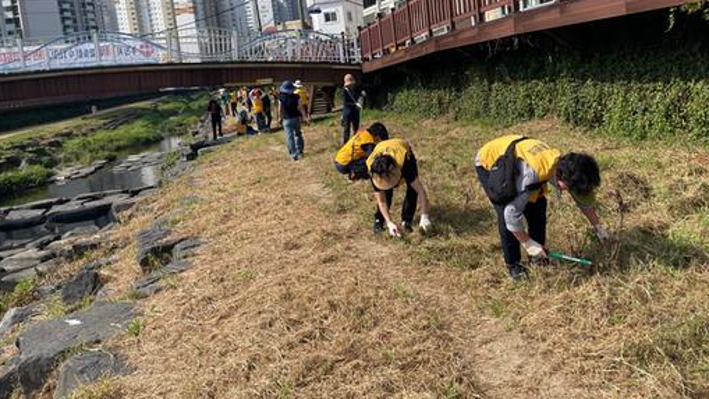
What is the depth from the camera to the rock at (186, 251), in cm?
707.0
